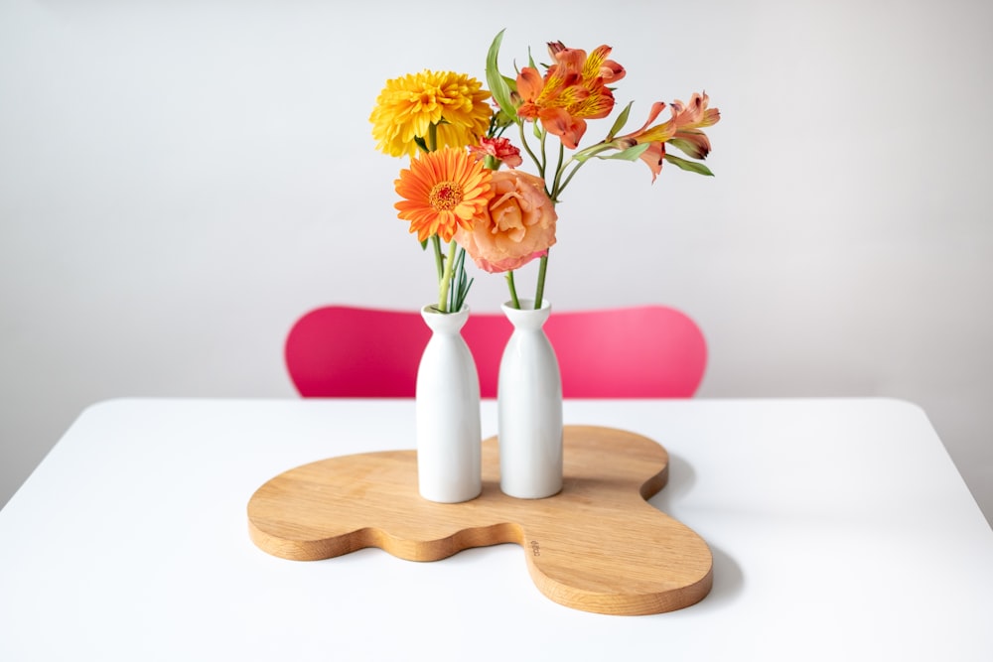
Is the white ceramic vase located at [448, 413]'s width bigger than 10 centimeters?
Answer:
no
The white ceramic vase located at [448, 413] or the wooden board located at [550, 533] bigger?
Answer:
the wooden board
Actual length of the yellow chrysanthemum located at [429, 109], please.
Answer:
9 centimeters
